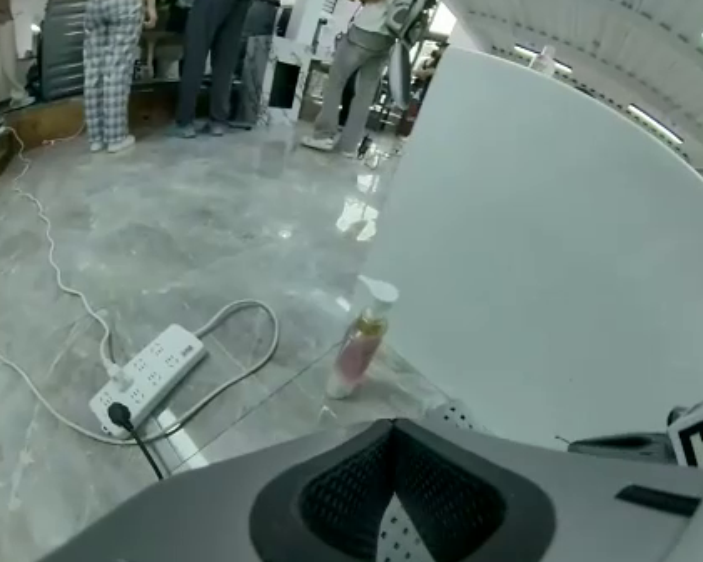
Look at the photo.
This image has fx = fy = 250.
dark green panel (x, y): No dark green panel visible.
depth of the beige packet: Not in the image.
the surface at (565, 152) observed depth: 22.7 centimetres.
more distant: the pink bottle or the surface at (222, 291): The surface at (222, 291).
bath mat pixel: Not in view.
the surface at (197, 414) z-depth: 36.1 centimetres.
